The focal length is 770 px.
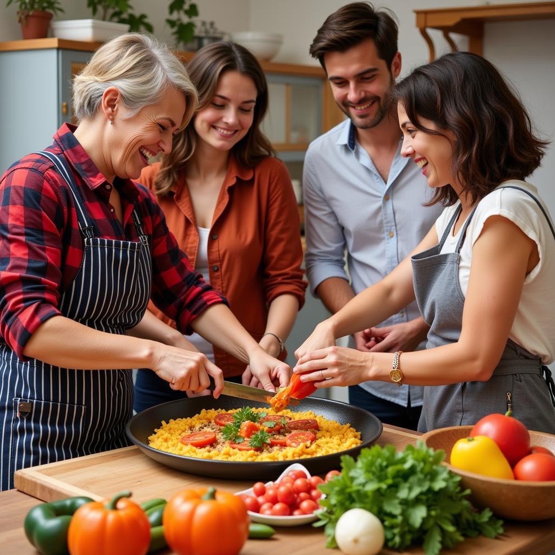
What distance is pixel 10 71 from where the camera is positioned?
3544mm

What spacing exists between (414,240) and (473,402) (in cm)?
77

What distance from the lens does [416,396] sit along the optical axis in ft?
7.67

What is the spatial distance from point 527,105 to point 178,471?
2868mm

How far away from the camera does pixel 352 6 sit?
7.66 feet

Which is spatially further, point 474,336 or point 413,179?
point 413,179

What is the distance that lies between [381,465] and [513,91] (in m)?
1.07

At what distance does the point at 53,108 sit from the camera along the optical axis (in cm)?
340

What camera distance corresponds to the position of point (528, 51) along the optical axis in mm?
3773

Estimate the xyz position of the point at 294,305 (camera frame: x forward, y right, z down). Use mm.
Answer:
(2383, 53, 87)

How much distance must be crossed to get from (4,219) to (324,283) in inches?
47.3

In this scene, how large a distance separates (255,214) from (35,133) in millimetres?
1601

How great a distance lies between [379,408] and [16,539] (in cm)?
141

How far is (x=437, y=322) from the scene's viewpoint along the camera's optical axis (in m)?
1.78

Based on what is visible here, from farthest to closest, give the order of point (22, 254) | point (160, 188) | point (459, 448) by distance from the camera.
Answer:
point (160, 188) → point (22, 254) → point (459, 448)

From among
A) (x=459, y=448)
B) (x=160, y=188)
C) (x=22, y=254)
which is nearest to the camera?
(x=459, y=448)

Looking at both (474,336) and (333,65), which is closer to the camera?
(474,336)

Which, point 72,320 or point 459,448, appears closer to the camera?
point 459,448

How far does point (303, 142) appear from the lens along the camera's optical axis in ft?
15.7

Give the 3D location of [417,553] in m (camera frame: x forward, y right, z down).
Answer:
(1.20, 0.22, 0.43)

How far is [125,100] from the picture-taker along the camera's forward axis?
5.66ft

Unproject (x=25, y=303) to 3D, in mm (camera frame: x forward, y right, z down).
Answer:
(1525, -499, 52)

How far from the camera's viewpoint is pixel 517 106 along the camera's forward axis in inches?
67.7
